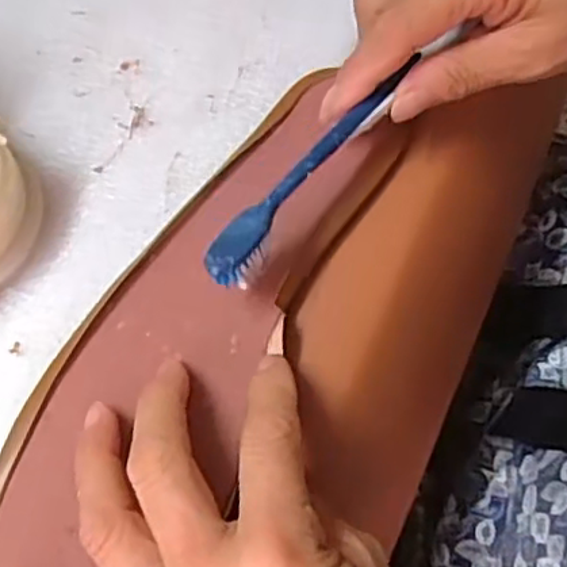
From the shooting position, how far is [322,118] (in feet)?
1.02

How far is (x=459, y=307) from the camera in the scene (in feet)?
1.20

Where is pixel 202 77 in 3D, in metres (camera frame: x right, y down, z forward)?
(-0.037, -0.093, 0.345)

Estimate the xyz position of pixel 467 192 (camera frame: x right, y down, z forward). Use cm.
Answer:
(8.0, -4.1, 35.2)

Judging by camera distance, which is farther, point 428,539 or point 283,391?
point 428,539

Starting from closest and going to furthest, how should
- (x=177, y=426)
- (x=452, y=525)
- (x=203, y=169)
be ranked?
1. (x=177, y=426)
2. (x=203, y=169)
3. (x=452, y=525)

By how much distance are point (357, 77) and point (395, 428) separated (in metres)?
0.14

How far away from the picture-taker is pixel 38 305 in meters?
0.30

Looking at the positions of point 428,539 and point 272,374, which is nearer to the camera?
point 272,374

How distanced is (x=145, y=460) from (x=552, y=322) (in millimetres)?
277

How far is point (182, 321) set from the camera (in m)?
0.30

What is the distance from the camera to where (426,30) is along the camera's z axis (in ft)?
0.94

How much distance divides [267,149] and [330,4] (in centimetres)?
9.1

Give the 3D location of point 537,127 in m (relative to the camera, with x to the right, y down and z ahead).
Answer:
(0.115, -0.072, 0.364)

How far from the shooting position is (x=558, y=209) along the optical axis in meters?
0.46

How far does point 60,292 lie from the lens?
0.999 ft

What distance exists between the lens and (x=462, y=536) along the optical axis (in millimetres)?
402

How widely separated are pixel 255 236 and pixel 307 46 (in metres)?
0.12

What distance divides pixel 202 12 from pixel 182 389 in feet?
0.62

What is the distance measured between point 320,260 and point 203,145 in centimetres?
7.1

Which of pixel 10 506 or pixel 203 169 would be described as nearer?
pixel 10 506

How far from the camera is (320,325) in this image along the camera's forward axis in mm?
311

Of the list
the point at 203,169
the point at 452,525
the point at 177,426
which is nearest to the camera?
the point at 177,426
